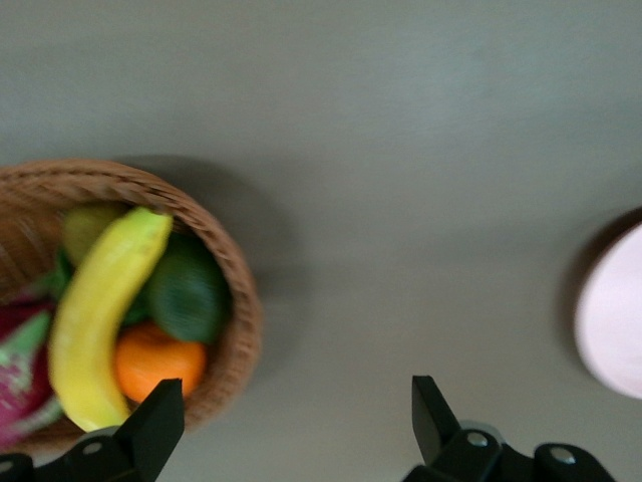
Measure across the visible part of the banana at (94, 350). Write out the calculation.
Actual size ≈ 16.3 cm
Endpoints: (78, 425), (126, 213)
Apparent size = √((126 - 78)² + (425 - 213)²) = 217 px
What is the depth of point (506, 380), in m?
0.40
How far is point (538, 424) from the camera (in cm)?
41.3
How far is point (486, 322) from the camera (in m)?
0.38
